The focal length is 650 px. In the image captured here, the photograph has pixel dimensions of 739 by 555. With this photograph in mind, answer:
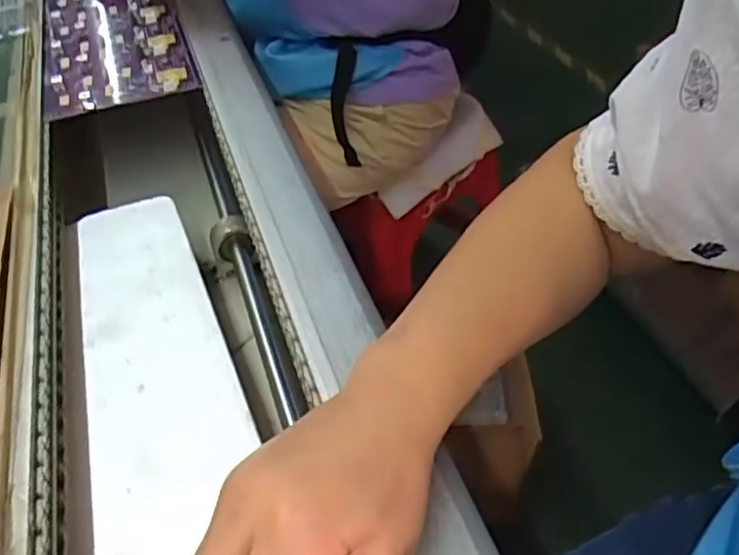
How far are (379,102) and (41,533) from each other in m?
0.68

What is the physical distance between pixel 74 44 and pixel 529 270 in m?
0.61

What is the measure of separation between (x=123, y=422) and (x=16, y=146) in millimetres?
274

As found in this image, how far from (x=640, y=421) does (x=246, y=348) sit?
0.86m

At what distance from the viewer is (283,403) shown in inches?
18.20

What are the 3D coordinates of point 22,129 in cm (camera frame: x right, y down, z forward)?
(-30.2, -13.0, 56.6)

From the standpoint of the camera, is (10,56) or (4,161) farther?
(10,56)

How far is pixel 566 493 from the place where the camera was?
1.20 m

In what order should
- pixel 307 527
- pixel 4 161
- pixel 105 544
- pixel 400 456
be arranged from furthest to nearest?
pixel 4 161
pixel 105 544
pixel 400 456
pixel 307 527

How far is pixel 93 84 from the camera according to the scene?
25.54 inches

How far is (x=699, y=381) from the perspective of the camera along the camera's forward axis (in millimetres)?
1096

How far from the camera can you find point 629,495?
117.9 centimetres

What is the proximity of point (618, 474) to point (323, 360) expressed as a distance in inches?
38.97

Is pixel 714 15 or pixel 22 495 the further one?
pixel 22 495

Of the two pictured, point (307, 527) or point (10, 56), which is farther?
point (10, 56)

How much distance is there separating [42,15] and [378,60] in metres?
0.41

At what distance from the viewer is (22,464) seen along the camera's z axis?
335 mm

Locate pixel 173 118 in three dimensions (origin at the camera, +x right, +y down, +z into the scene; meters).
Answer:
(-0.192, -0.156, 0.635)

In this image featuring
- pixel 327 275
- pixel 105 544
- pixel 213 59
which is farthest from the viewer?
pixel 213 59

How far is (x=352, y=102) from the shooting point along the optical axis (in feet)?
2.80

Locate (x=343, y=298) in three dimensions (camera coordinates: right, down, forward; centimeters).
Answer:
(-1.6, 1.3, 39.7)

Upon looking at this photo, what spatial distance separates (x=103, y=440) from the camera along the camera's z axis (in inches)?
15.89

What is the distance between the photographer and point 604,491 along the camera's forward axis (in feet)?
3.91
